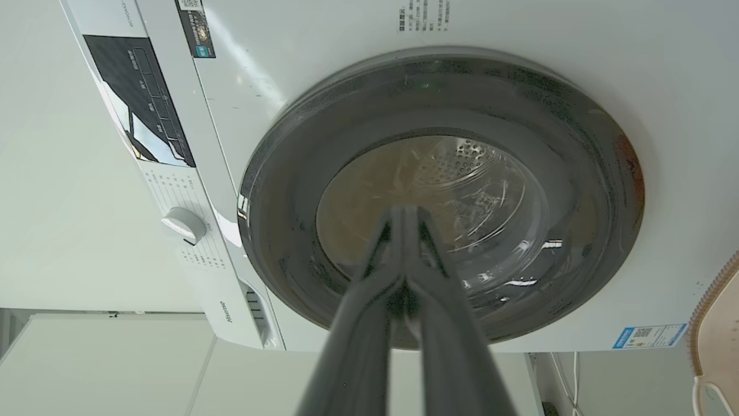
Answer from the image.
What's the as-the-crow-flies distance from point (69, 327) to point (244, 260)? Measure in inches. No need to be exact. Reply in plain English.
That's roughly 56 inches.

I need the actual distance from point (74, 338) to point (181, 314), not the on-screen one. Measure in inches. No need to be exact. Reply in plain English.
Somewhere around 14 inches.

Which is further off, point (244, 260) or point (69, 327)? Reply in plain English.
My answer is point (69, 327).

